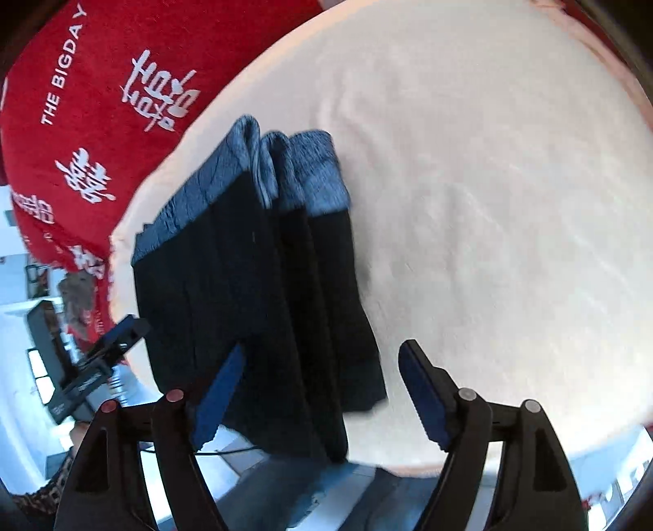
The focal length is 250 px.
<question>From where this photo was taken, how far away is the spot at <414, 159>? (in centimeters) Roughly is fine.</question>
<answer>The spot at <414, 159> sits about 12 centimeters away.</answer>
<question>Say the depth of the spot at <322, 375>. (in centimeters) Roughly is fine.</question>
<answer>Looks like 10 centimeters.</answer>
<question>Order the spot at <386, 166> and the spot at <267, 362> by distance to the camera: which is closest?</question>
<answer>Going with the spot at <267, 362>.</answer>
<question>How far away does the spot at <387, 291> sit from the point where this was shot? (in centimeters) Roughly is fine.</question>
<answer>It's roughly 13 centimeters from the lens.</answer>
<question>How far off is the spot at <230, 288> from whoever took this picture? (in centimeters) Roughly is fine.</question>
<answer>Depth: 11 centimeters.</answer>
